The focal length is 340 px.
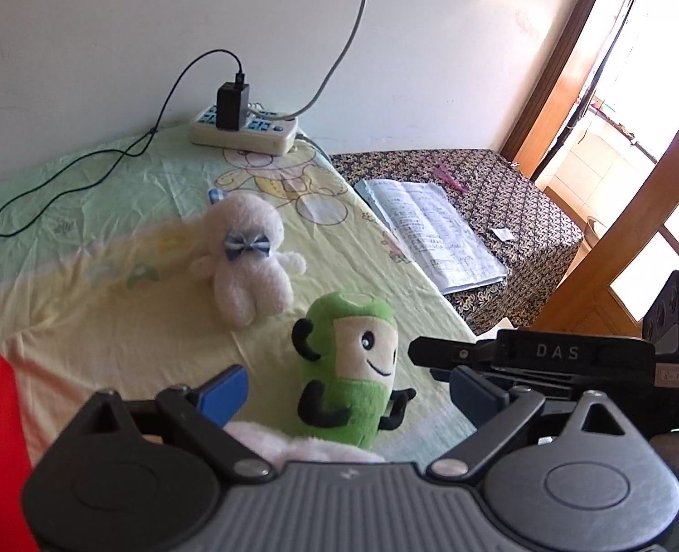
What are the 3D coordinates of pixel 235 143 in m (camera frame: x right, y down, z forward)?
(-0.155, -0.196, 0.458)

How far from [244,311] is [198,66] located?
0.429 m

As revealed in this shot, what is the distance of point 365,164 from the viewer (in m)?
0.760

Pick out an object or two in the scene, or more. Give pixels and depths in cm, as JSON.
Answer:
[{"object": "patterned-cloth stand", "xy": [501, 190], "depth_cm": 87.7}, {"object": "yellow-green sheet", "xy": [115, 312], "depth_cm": 26.2}, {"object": "blue bow", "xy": [248, 246], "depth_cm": 28.4}, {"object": "green plush", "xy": [346, 371], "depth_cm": 21.2}]

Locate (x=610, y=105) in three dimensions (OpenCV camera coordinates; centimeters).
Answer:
(142.3, -93.2, 118.9)

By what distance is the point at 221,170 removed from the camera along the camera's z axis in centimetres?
43.0

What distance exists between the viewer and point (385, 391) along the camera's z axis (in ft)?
0.730

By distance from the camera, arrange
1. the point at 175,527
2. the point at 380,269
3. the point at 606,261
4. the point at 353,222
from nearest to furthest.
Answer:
1. the point at 175,527
2. the point at 380,269
3. the point at 353,222
4. the point at 606,261

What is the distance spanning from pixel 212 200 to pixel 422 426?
30.3 centimetres

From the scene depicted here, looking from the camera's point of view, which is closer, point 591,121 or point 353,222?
point 353,222

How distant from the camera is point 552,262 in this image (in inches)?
31.77

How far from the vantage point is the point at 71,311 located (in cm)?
24.7

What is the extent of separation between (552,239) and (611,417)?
888 mm

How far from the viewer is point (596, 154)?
5.482 ft

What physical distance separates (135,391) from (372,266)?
0.269 metres

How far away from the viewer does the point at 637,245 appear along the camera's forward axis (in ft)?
2.756

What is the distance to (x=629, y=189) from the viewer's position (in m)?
1.526

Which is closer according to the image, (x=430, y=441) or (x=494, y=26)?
(x=430, y=441)
